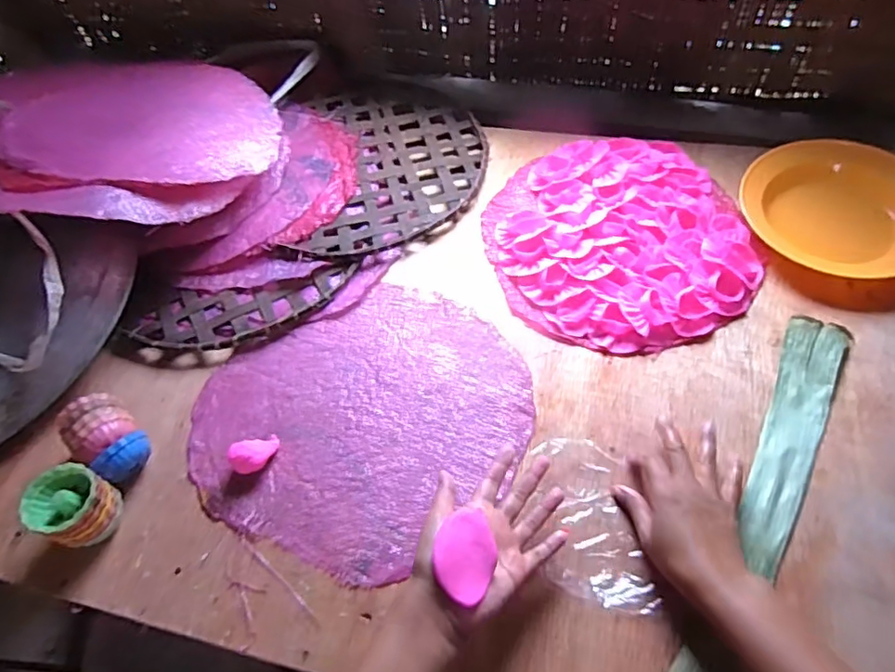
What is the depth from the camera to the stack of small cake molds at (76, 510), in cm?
53.3
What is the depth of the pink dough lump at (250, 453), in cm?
57.3
